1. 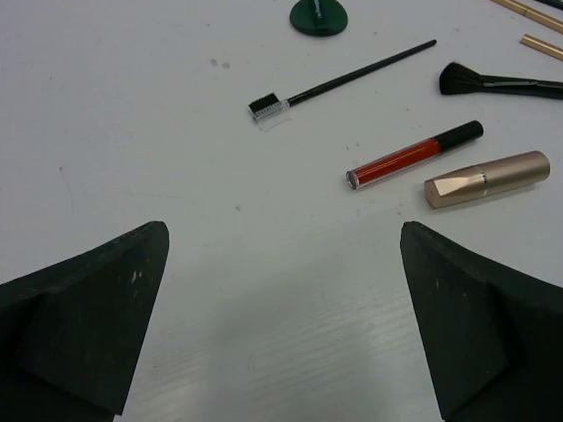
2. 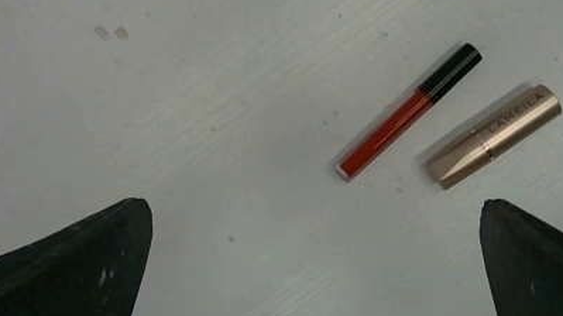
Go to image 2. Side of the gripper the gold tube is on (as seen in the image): right
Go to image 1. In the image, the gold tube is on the right.
